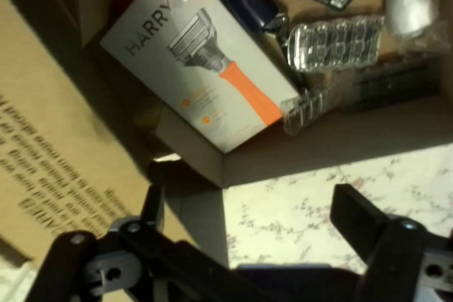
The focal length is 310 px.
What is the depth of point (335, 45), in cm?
31.1
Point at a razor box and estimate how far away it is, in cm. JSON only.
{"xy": [189, 85], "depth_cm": 33.3}
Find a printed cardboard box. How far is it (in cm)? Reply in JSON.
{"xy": [13, 140], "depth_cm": 14.8}
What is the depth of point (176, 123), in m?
0.347
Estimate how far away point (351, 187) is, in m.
0.151
